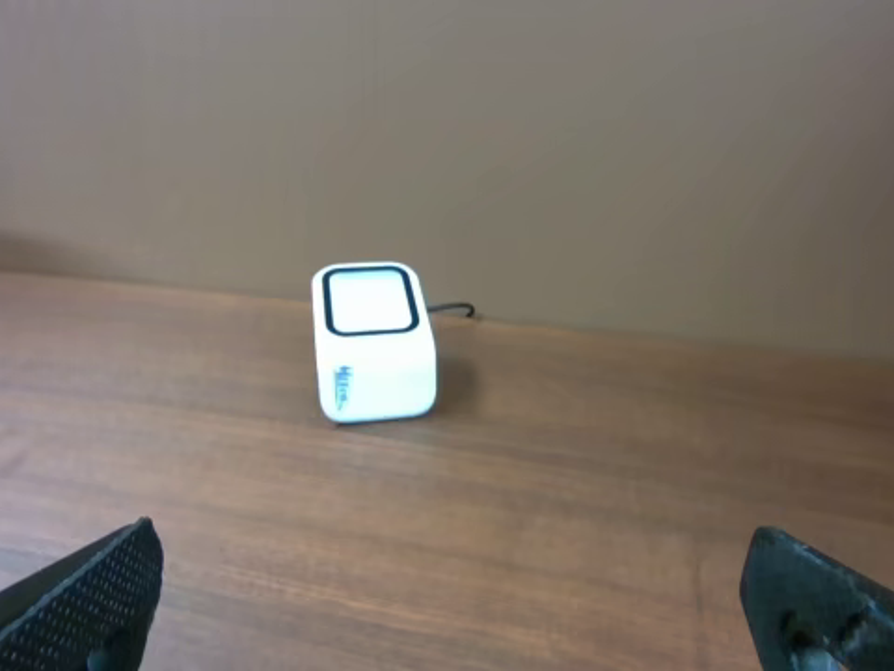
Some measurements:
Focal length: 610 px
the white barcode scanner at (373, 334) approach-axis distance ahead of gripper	35.2 centimeters
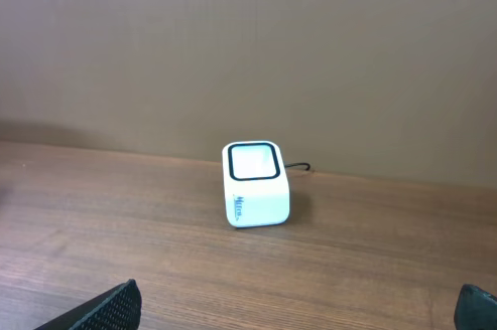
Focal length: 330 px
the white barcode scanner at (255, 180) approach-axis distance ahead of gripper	35.0 centimeters
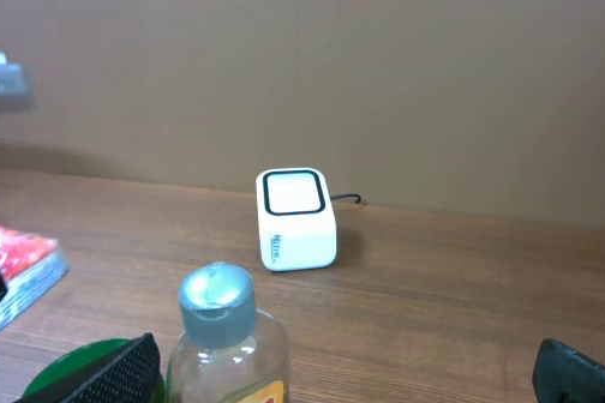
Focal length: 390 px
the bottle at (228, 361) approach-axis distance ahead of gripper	5.5 centimeters
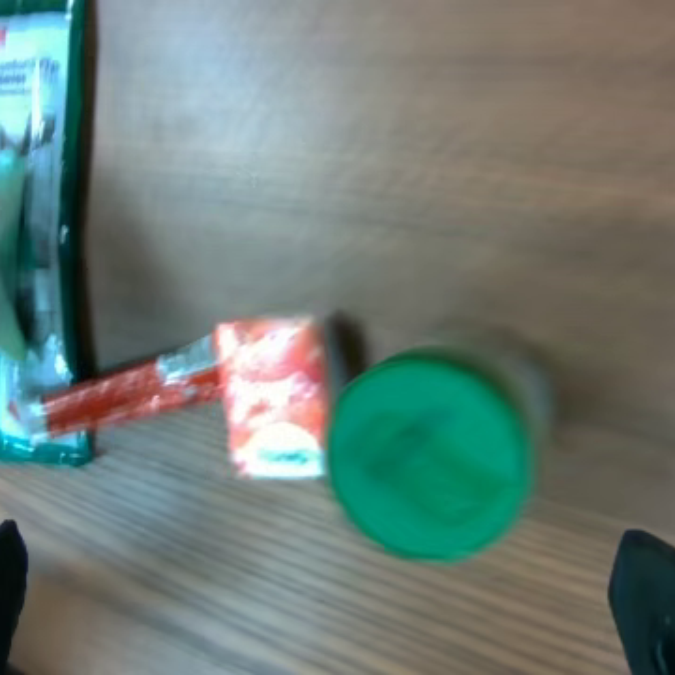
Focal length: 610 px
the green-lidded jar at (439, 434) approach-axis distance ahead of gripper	8.4 centimeters
